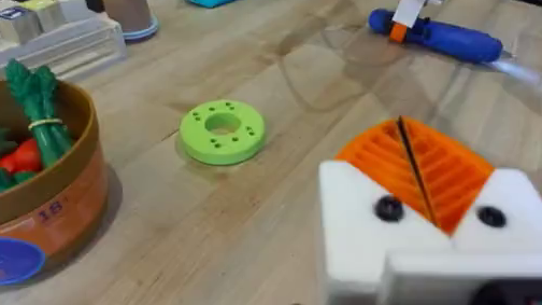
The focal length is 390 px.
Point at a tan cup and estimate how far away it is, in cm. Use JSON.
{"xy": [127, 9], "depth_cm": 54.5}
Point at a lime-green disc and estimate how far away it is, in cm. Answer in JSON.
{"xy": [223, 125], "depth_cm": 43.1}
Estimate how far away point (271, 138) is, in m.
0.430
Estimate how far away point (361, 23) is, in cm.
68.3
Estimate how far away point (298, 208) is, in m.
0.357
